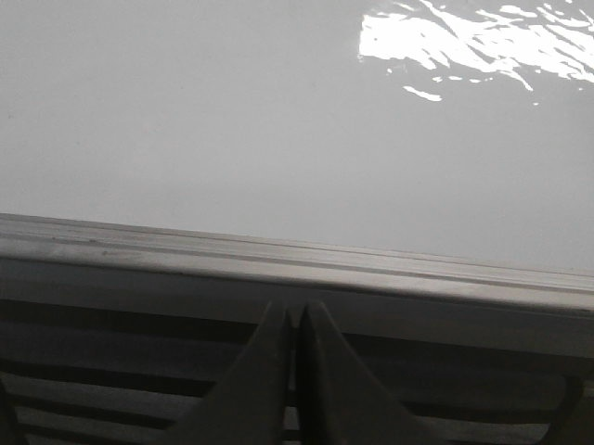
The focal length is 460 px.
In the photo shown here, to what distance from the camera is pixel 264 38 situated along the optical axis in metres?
0.217

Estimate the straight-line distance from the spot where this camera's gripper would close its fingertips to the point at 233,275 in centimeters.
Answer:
8.7

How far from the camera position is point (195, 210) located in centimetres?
21.2

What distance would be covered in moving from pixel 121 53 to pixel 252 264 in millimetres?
117

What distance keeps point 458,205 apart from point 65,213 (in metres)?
0.180

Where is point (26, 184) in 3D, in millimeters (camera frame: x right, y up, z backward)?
(-125, 9, -212)

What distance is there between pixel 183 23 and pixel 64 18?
0.056 metres

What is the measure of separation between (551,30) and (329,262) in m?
0.152

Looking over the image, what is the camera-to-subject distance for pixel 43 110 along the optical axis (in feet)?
0.705

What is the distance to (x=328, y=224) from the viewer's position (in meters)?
0.211

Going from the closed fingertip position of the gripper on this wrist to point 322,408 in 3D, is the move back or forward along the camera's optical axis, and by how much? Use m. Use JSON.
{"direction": "back", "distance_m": 0.045}

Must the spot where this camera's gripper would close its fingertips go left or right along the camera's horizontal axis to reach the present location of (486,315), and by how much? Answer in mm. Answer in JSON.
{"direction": "right", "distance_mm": 85}

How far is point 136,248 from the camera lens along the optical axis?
0.203 metres

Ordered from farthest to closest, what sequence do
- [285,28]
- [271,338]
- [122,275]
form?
[285,28]
[122,275]
[271,338]

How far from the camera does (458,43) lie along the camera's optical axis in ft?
0.714

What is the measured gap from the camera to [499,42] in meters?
0.218

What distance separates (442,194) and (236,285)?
0.335 feet

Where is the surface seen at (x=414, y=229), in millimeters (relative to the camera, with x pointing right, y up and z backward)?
(54, -12, -211)

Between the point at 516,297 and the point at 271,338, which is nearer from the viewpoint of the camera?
the point at 271,338

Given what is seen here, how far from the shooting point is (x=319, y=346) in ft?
0.293

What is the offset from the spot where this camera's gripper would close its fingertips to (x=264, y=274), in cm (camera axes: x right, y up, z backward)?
(-1.4, 0.2, -8.4)

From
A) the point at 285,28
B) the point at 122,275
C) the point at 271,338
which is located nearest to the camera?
the point at 271,338

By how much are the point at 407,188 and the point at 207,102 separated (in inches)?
4.01

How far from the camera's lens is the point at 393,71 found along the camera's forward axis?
0.216 m

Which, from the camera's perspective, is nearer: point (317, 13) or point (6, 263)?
point (6, 263)

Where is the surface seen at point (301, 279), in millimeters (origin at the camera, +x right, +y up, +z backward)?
(2, -34, -203)
